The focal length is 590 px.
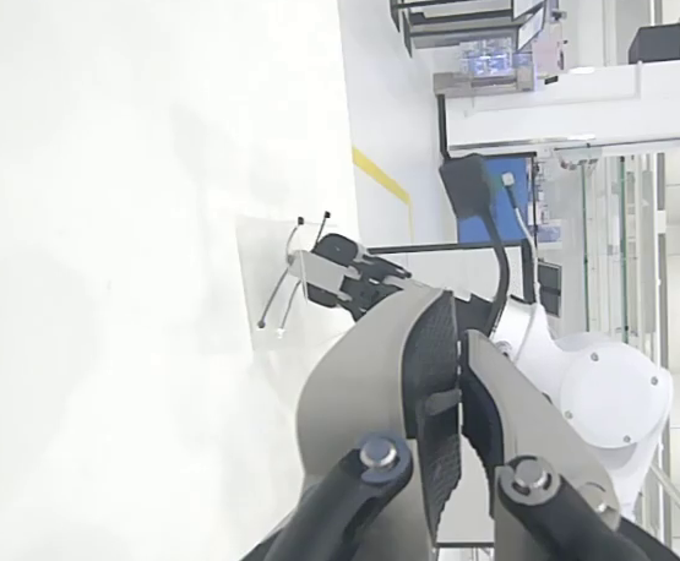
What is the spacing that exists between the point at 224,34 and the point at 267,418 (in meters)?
0.278

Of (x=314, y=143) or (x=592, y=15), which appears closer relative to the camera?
(x=314, y=143)

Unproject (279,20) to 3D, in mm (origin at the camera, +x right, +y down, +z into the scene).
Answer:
(-49, -226, 531)

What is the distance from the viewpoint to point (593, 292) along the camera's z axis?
4.399 metres

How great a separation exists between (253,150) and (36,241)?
0.760ft

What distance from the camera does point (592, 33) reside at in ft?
13.349

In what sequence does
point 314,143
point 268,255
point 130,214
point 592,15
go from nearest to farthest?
point 130,214
point 268,255
point 314,143
point 592,15

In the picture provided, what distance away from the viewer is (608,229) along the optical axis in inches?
170.81

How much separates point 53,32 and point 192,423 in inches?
8.14

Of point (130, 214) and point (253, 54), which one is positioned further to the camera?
point (253, 54)

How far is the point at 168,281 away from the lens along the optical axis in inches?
13.38

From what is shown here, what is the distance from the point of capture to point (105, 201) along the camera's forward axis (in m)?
0.299

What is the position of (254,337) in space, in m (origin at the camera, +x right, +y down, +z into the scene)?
(-0.061, 0.043, 0.431)

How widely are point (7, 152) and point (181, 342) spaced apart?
13.5 centimetres

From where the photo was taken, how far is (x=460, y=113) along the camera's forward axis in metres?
3.413

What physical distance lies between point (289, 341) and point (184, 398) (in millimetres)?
159

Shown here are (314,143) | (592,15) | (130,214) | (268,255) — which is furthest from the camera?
(592,15)

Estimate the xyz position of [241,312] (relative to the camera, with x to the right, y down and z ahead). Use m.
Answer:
(-0.067, 0.024, 0.418)

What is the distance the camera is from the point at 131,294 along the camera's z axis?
31.0cm

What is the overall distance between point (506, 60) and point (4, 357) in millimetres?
3628

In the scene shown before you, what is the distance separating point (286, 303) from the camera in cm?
49.4

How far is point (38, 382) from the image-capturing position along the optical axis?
25.0cm
